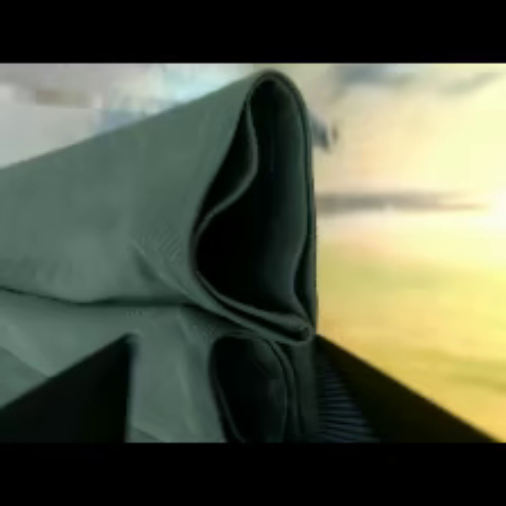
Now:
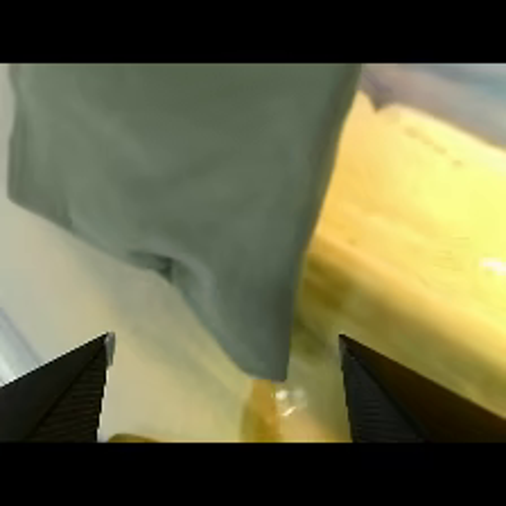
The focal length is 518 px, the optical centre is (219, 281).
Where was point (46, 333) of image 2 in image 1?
out of view
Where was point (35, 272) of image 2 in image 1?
out of view
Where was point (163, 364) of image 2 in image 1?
out of view
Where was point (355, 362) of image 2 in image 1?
on the gripper
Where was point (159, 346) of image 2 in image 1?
out of view
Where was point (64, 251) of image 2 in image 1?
out of view
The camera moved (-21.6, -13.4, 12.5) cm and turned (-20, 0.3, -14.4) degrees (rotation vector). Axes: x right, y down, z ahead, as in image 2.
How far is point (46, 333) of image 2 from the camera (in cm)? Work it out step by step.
Match in image 1: out of view, so can't triangulate
Depth ≈ 56.7 cm
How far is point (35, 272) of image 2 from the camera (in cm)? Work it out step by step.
Match in image 1: out of view, so can't triangulate
Depth ≈ 55.3 cm
